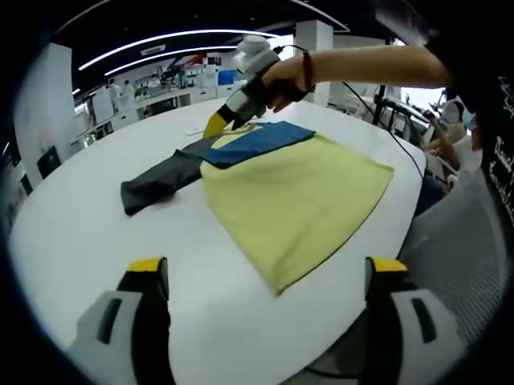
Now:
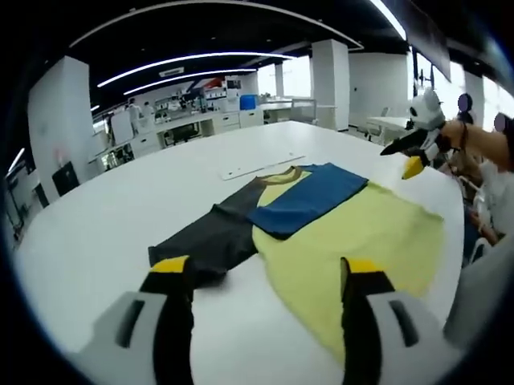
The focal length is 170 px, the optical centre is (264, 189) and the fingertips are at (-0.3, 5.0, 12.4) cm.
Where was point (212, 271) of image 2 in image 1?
[165, 184]
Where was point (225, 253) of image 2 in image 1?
[177, 176]
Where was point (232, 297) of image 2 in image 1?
[176, 207]
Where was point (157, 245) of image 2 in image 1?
[129, 181]
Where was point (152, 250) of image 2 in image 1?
[125, 185]
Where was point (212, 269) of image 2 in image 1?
[165, 182]
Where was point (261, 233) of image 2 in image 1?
[207, 165]
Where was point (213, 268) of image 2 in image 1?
[166, 181]
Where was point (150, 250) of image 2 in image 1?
[123, 185]
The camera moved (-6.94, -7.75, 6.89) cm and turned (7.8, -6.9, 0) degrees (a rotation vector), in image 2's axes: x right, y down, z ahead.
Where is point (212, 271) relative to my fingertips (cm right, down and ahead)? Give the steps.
Match in image 1: (165, 184)
Lens distortion: too large to triangulate
Estimated depth ≈ 18.9 cm
Right of the camera ≈ -6.6 cm
Down from the camera ≈ 10.4 cm
Offset = (right, down, depth) - fingertips = (-6.6, 10.4, 18.9) - (-0.3, 5.0, 12.4) = (-6.3, 5.4, 6.5) cm
Would the fingertips close on that exact spot? no
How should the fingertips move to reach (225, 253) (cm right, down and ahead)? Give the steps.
Match in image 1: (177, 176)
Lens distortion: too large to triangulate
Estimated depth ≈ 24.3 cm
Right of the camera ≈ -6.0 cm
Down from the camera ≈ 9.9 cm
Offset = (right, down, depth) - fingertips = (-6.0, 9.9, 24.3) - (-0.3, 5.0, 12.4) = (-5.7, 4.9, 11.9) cm
Would the fingertips close on that exact spot? no
